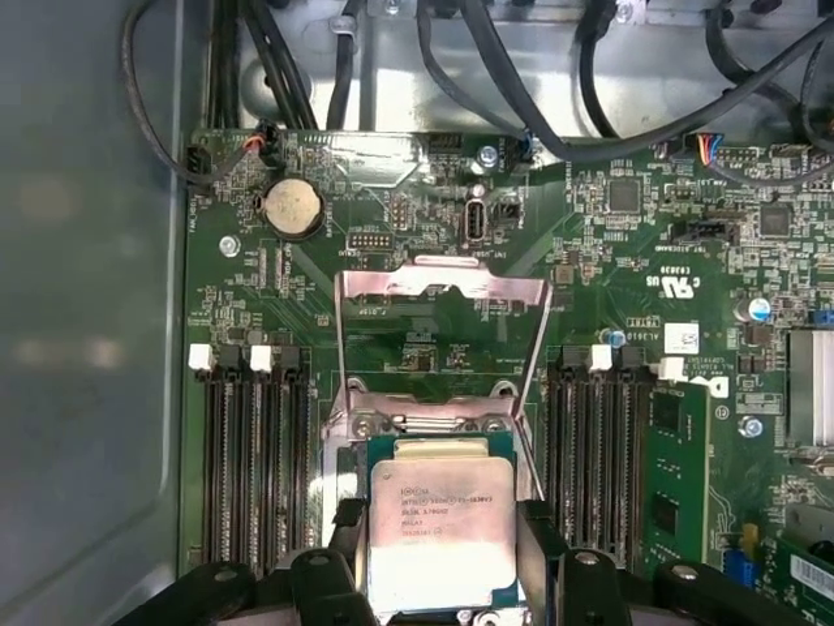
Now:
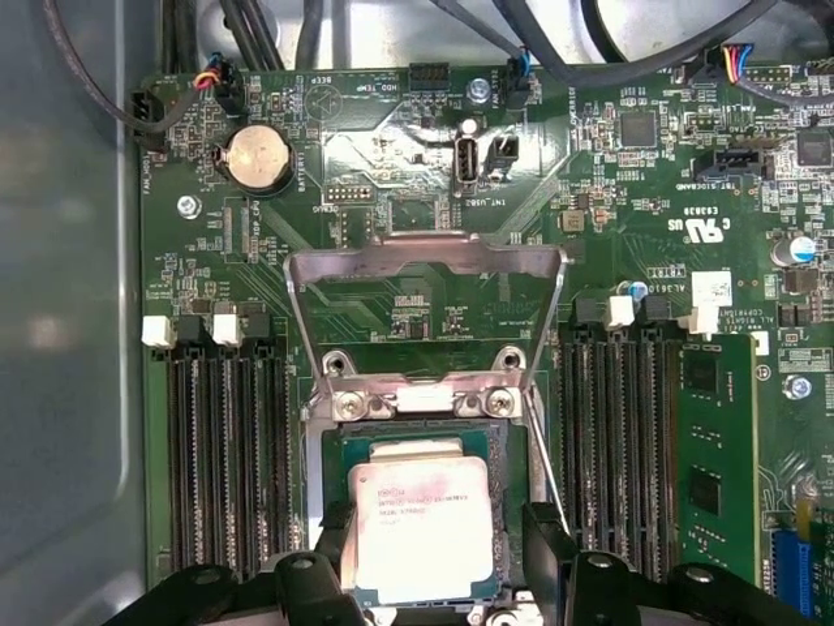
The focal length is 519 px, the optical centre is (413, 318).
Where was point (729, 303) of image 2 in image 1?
[695, 351]
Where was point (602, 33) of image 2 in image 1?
[597, 108]
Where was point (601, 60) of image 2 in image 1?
[595, 132]
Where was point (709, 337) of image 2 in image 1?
[674, 383]
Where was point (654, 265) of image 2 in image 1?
[633, 315]
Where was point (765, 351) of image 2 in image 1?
[725, 394]
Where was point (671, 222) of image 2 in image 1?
[649, 278]
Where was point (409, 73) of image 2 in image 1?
[428, 140]
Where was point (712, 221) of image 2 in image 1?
[684, 279]
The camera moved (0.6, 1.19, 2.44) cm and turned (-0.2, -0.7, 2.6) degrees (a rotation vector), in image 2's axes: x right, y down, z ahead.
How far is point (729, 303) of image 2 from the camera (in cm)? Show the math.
Same point in image 1: (695, 351)
Lens distortion: small
Without the rotation = (695, 351) rotated by (0.2, 0.7, -2.6) degrees = (704, 336)
Parallax in y = 336 − 303 = 33 px
Pixels from centre = 336 − 318 = 18 px
Depth = (focal length × move down − pixels from centre × move ahead) / parallax = (519 × 1.19 − 18 × 2.44) / 33 = (617.61 − 43.92) / 33 = 573.69 / 33 = 17.4 cm
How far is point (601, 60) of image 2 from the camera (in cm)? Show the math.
Same point in image 1: (595, 132)
Lens distortion: small
Without the rotation = (595, 132) rotated by (0.2, 0.7, -2.6) degrees = (594, 121)
Parallax in y = 121 − 60 = 61 px
Pixels from centre = 121 − 318 = -197 px
Depth = (focal length × move down − pixels from centre × move ahead) / parallax = (519 × 1.19 − (-197) × 2.44) / 61 = (617.61 − (-480.68)) / 61 = 1098.29 / 61 = 18.0 cm
